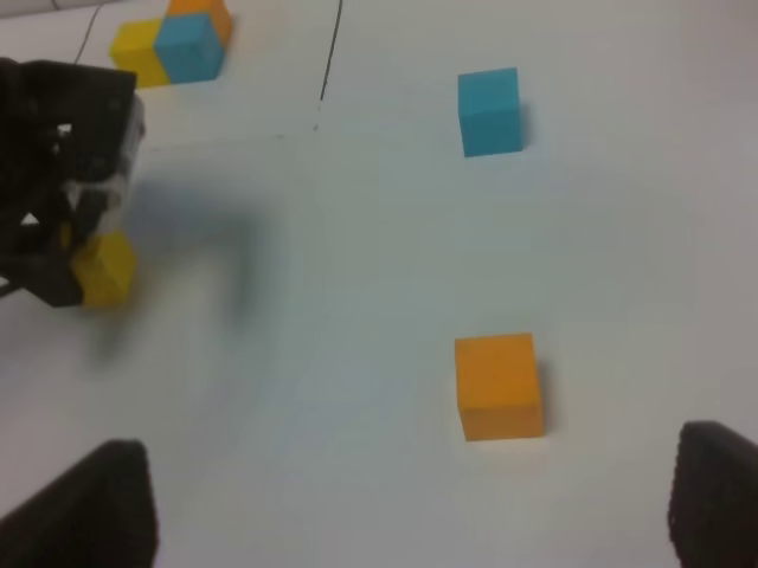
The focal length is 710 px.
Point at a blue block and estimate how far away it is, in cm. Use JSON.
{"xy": [488, 94], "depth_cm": 47.6}
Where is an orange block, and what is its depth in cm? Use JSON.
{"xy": [495, 367], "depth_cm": 35.9}
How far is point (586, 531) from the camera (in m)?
0.334
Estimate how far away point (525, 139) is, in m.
0.501
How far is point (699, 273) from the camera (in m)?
0.406
